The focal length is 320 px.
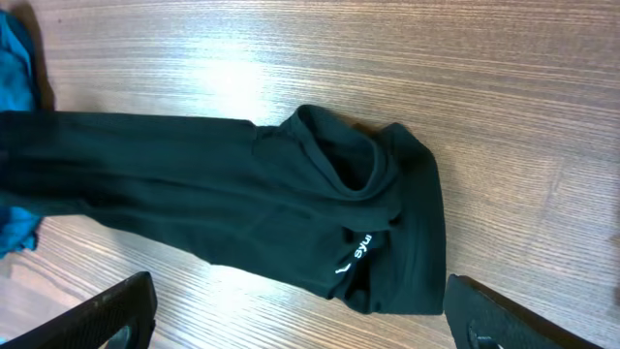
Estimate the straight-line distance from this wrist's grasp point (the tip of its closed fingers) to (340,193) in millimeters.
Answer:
209

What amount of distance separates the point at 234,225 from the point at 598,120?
1.173 feet

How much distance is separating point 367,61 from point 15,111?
1.620ft

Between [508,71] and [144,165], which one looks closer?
[508,71]

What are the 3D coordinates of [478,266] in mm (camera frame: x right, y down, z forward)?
(163, 88, 297)

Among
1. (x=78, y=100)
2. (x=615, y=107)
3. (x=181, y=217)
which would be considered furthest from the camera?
(x=78, y=100)

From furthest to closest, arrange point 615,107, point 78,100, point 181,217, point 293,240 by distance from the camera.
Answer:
point 78,100, point 181,217, point 293,240, point 615,107

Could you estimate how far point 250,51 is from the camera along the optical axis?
13.75 inches

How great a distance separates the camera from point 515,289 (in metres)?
0.288

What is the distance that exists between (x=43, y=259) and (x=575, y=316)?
2.422ft

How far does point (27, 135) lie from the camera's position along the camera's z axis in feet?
1.437

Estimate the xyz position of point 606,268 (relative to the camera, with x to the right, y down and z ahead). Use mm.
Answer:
(253, 80, 263)

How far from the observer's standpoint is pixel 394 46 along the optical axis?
0.975 ft

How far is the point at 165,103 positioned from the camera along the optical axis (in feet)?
1.311

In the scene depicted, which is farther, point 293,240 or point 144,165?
point 144,165

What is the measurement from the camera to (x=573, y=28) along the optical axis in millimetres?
250

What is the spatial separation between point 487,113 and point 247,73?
0.813ft

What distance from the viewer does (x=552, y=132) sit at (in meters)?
0.263

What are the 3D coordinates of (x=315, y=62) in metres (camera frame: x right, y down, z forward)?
(0.009, -0.115, 0.326)

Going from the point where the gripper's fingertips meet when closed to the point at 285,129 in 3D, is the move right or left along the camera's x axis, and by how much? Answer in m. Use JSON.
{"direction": "left", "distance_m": 0.023}

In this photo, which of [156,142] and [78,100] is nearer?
[156,142]

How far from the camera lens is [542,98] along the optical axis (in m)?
0.263

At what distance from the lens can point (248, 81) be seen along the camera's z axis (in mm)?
355

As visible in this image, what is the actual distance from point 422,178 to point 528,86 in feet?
0.381

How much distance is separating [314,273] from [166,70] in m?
0.306

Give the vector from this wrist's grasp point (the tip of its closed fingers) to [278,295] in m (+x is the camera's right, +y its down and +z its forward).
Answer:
(-0.034, 0.112, 0.283)

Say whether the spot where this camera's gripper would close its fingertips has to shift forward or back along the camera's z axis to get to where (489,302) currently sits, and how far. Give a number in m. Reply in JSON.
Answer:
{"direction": "back", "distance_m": 0.021}
